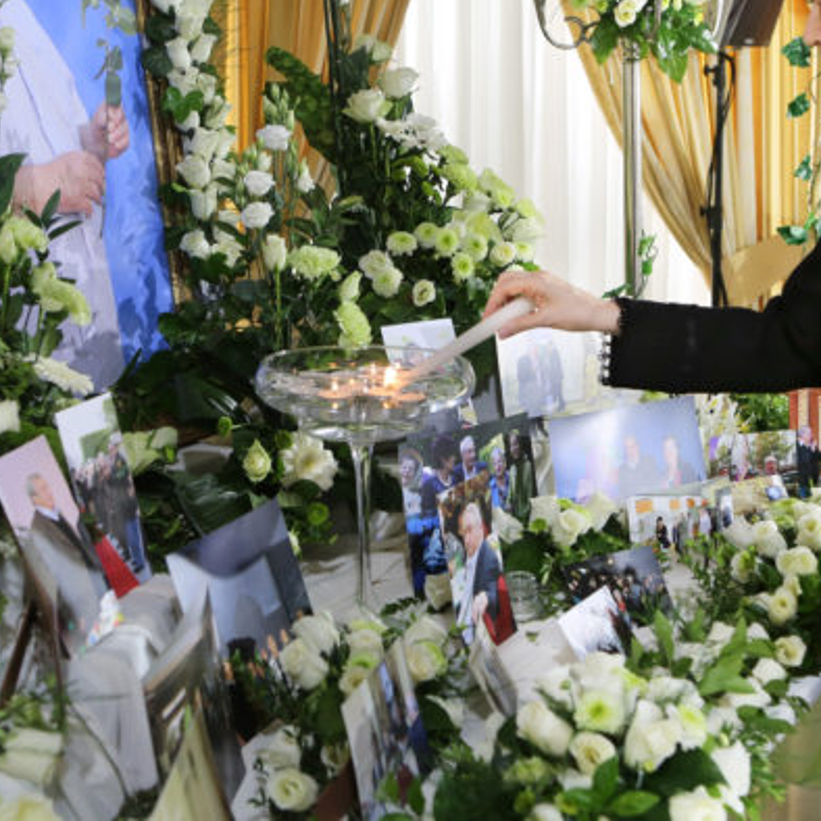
The physical length of the framed photograph at (51, 534) comes to roughly 0.26 metres.
In reality, the photo of crowd at (459, 467) is 0.20 metres wide.
From the camera's viewpoint, the closer of the framed photograph at (51, 534) and the photo of crowd at (459, 467) is the framed photograph.
